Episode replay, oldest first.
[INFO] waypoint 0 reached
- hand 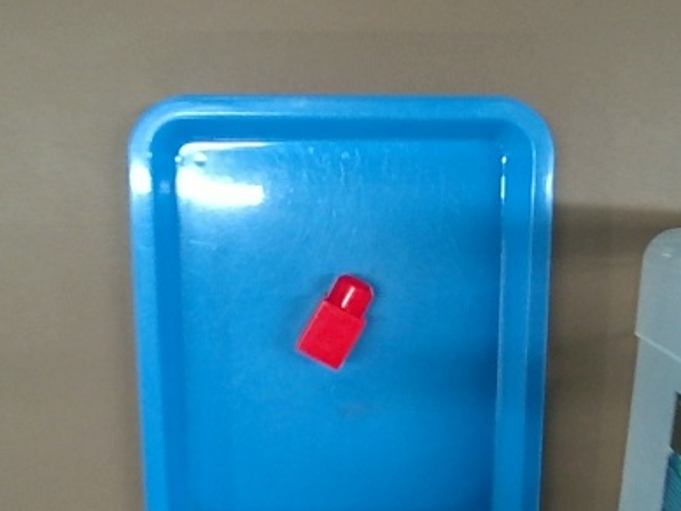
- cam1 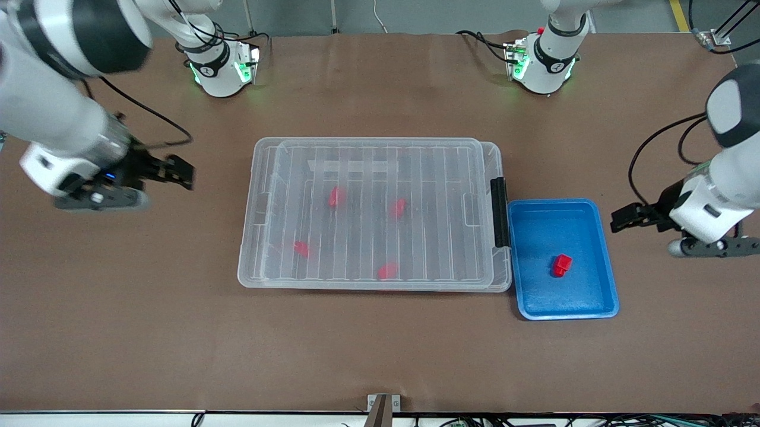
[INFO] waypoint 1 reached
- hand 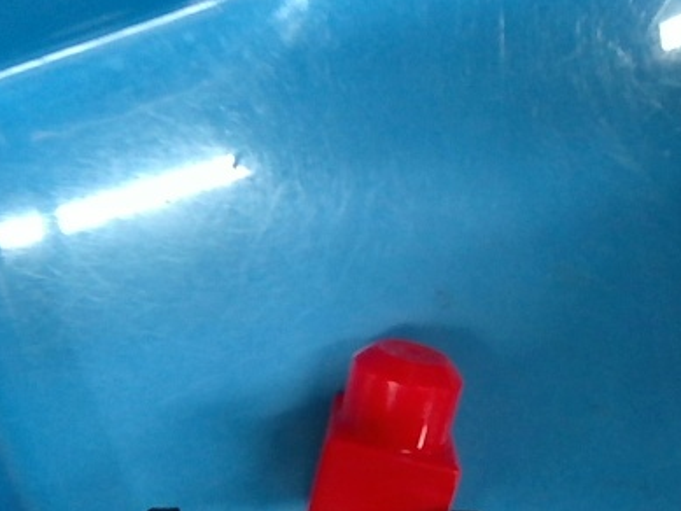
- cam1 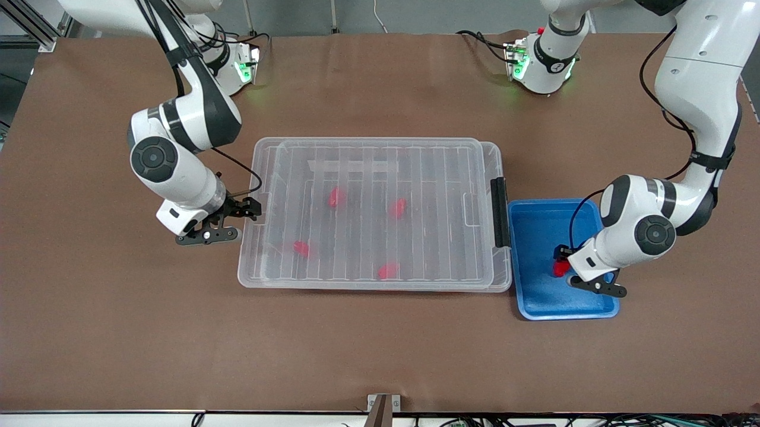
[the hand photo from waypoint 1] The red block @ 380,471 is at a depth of 5.9in.
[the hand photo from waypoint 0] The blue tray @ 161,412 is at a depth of 17.5in.
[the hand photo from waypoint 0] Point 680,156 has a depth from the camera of 18.1in.
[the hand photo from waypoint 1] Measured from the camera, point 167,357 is 7.0in away.
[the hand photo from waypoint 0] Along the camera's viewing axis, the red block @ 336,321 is 17.0in out.
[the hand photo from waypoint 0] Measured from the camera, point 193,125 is 17.1in away.
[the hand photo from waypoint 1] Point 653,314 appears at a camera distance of 6.6in.
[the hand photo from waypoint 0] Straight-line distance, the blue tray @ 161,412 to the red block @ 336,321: 5.2in.
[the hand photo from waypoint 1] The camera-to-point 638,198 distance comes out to 6.5in.
